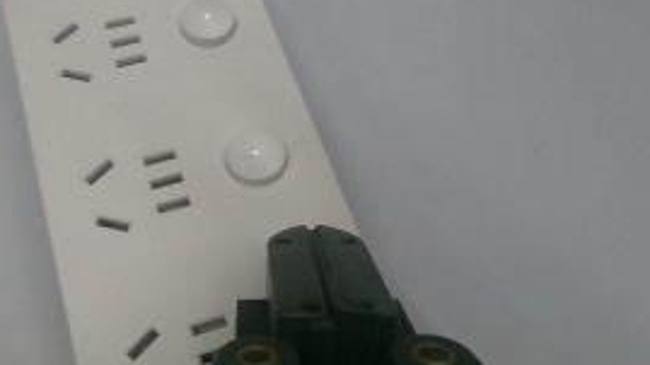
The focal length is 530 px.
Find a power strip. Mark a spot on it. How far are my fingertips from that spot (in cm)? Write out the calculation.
Where the fingertips would meet: at (294, 267), depth: about 11.2 cm
Power strip: at (107, 129), depth: about 12.6 cm
Ahead = object depth - fingertip depth = 12.6 - 11.2 = 1.4 cm
Right of the fingertips: about -4.4 cm
Down from the fingertips: about -3.2 cm
Total distance = sqrt(ahead^2 + right^2 + down^2) = sqrt(1.4^2 + (-4.4)^2 + (-3.2)^2) = 5.6 cm
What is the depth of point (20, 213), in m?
0.15
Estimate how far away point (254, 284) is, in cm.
11.4
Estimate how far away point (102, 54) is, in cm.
13.3
